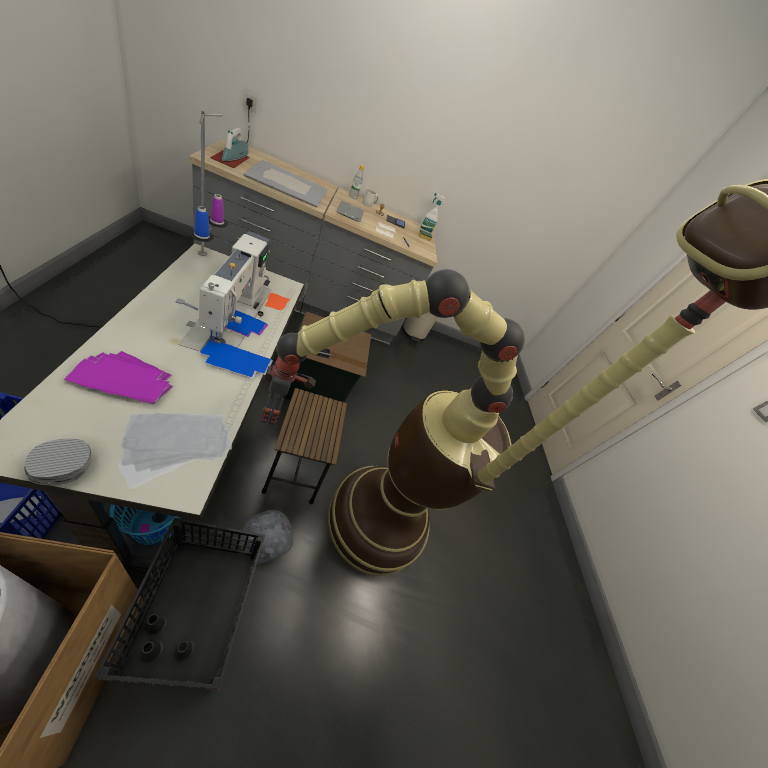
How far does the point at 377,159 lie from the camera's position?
235.5cm

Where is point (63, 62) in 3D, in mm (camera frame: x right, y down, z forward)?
(-1663, -1668, 1712)

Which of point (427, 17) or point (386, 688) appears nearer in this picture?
point (386, 688)

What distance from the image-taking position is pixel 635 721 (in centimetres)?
164.3

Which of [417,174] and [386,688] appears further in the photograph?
[417,174]

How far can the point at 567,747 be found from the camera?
148.8cm

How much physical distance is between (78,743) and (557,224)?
3.658 metres

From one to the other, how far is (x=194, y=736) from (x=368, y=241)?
247.5 centimetres

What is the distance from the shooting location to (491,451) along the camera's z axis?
1.141m

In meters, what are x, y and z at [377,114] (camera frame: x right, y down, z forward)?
(-0.043, -1.778, 2.176)

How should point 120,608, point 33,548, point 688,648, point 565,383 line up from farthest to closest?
point 565,383
point 688,648
point 120,608
point 33,548

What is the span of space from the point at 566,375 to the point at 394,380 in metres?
1.473

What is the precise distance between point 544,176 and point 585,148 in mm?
274

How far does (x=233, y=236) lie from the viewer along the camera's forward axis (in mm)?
2251

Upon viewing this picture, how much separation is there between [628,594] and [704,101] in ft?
9.849

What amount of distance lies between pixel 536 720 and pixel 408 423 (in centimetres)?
155.0

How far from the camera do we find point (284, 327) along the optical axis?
1437 mm

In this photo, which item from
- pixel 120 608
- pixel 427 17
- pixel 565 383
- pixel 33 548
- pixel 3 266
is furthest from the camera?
pixel 565 383

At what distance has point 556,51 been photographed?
1.926 m

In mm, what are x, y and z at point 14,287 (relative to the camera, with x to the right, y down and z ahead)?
(-2043, -534, 1824)

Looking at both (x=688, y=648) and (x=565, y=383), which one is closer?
(x=688, y=648)

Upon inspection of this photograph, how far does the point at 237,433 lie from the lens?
1045mm

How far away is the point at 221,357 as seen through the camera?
1.195 m
